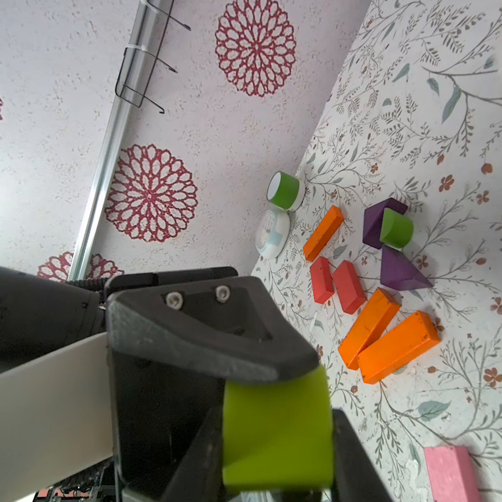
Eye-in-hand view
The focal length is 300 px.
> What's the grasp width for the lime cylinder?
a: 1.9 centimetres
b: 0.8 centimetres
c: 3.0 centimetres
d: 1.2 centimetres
c
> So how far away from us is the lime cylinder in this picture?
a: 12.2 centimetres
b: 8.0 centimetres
b
